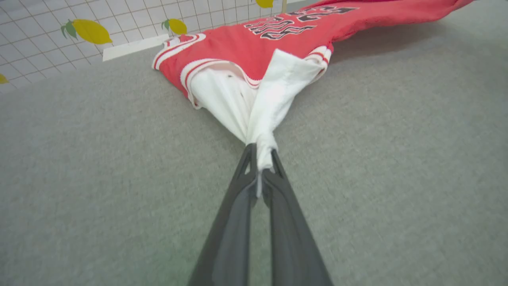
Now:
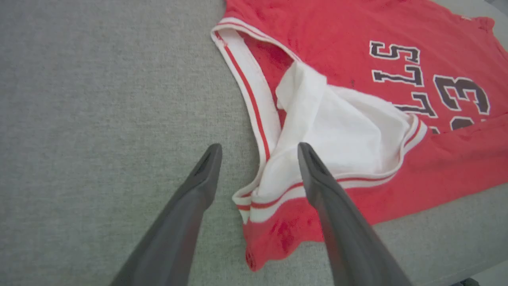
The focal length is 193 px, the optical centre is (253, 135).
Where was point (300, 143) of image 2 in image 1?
moved
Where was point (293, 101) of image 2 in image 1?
moved
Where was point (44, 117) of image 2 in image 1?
out of view
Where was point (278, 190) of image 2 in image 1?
moved
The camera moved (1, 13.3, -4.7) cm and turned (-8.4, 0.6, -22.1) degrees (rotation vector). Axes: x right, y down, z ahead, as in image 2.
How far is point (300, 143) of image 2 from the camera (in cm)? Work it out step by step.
Same point in image 1: it moved, so can't triangulate
Depth ≈ 10.2 cm
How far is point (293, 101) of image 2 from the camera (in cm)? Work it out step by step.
Same point in image 1: it moved, so can't triangulate
Depth ≈ 12.7 cm
